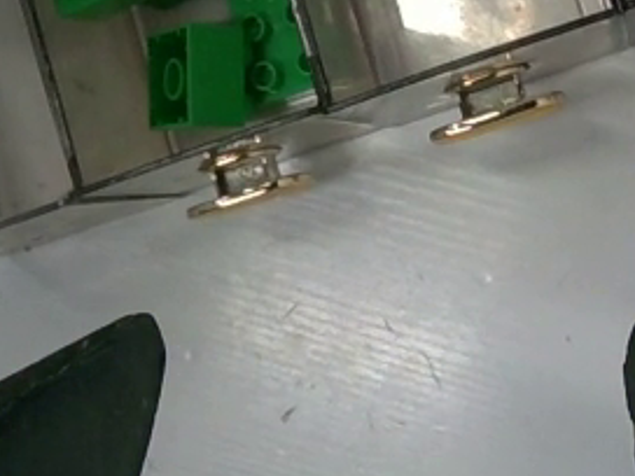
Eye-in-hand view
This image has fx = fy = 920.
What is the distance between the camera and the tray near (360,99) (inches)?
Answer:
9.3 inches
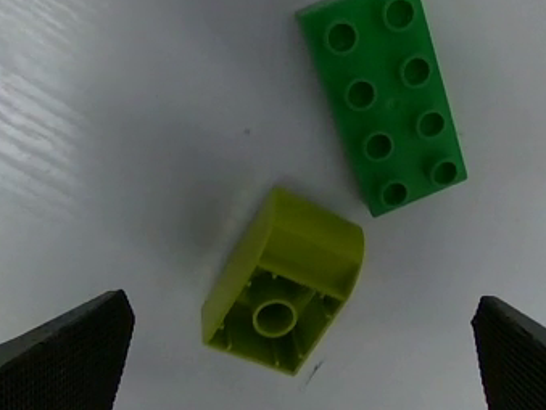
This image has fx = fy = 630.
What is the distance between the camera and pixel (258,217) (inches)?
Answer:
7.4 inches
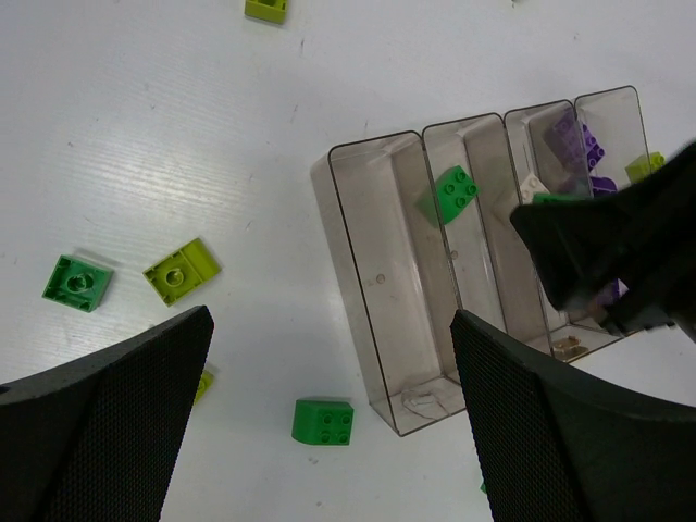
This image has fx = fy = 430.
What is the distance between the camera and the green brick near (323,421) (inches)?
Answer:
13.8 inches
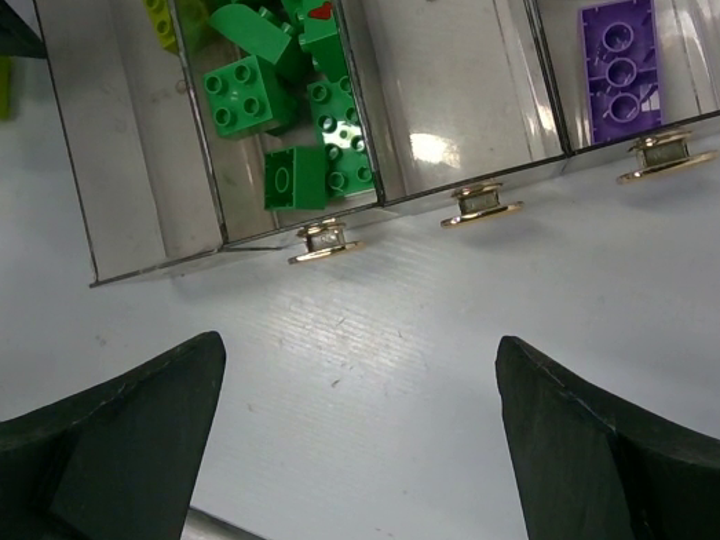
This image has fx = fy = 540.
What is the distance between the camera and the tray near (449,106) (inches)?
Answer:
11.3 inches
